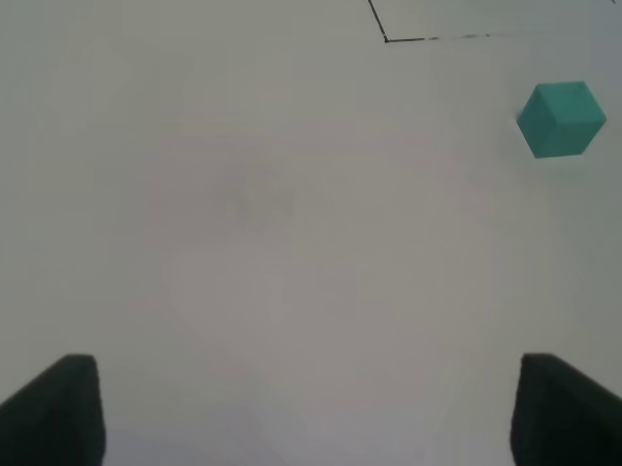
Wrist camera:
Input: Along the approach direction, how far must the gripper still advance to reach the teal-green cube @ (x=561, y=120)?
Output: Approx. 34.2 cm.
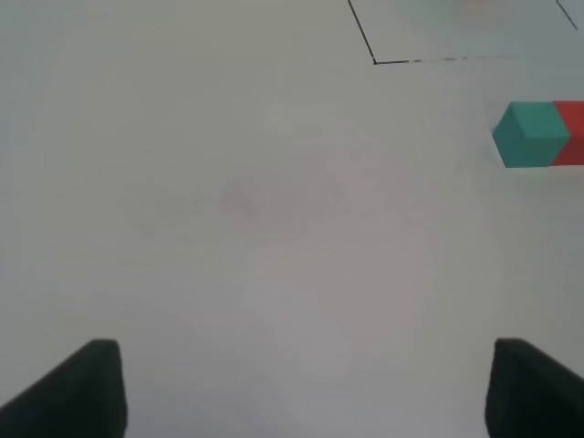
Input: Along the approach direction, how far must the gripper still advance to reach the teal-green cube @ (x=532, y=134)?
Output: Approx. 34.1 cm.
